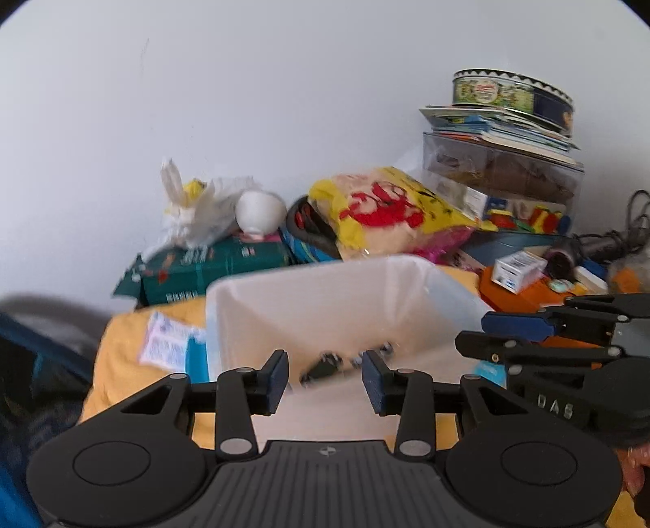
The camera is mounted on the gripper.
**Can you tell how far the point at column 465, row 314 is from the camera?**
~31.1 centimeters

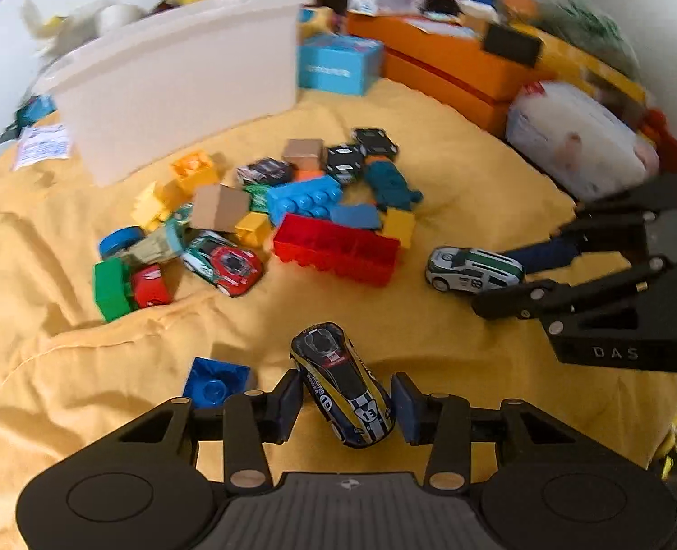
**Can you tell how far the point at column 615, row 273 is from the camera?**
~10.9 centimeters

